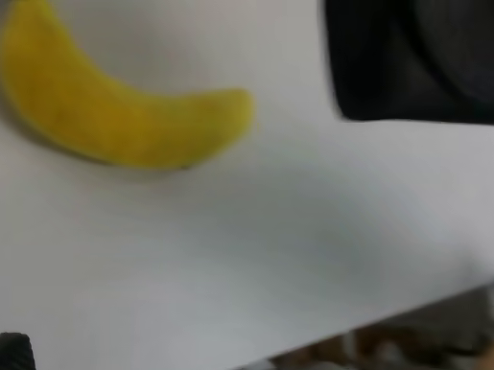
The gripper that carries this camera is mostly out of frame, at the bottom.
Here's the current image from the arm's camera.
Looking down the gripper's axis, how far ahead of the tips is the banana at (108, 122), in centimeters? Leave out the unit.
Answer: 24.2
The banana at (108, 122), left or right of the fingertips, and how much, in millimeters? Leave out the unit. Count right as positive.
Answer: -89
